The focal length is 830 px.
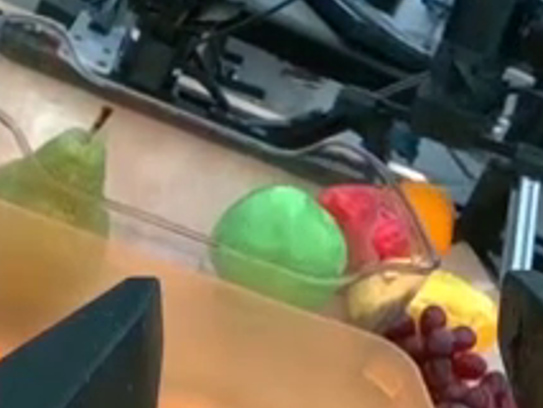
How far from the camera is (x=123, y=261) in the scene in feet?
1.190

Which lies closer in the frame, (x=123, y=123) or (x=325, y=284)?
(x=325, y=284)

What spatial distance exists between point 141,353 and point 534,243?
2.364ft

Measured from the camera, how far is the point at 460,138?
2.083 feet

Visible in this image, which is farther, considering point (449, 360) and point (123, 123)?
point (123, 123)

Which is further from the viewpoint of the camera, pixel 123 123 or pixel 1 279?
pixel 123 123

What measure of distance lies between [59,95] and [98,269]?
0.366 m

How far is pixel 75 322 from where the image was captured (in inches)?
3.51

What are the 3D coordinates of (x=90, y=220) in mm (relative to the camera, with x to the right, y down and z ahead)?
(-84, 7, 381)

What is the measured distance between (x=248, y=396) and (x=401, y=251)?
0.414 feet

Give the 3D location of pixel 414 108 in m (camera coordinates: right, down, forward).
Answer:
(0.113, -0.077, 0.657)

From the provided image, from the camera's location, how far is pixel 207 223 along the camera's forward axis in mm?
606

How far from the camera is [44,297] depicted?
36.9 centimetres

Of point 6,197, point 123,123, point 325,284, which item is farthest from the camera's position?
point 123,123

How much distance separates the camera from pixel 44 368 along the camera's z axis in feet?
0.254

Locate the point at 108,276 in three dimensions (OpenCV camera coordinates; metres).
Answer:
(-0.072, 0.032, 0.365)

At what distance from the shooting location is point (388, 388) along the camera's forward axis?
0.399 m

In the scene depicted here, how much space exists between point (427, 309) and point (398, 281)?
0.057 meters

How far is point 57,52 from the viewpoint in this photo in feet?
2.432

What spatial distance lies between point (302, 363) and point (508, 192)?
0.450 m

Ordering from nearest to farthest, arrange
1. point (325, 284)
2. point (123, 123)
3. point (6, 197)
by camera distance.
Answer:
point (6, 197) → point (325, 284) → point (123, 123)

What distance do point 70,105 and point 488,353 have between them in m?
0.386

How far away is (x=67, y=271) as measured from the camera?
364mm
